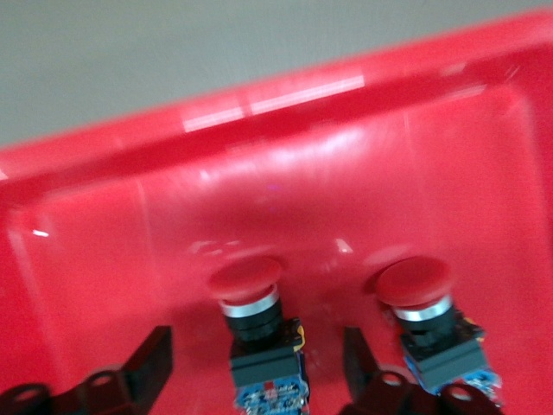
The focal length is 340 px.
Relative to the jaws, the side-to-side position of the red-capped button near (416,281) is 7.7 cm right.
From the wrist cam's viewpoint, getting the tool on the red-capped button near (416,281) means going up.
